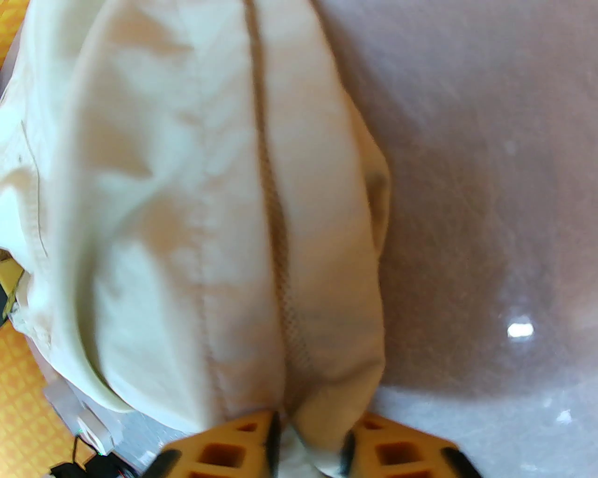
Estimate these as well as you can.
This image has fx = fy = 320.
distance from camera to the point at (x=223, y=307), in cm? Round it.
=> 9 cm
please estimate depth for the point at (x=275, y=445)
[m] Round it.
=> 0.08 m
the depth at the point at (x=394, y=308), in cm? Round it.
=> 9 cm
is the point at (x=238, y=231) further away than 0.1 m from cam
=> no
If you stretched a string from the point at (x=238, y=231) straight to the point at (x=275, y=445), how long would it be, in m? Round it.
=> 0.06 m
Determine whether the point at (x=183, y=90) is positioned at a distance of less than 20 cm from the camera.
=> yes
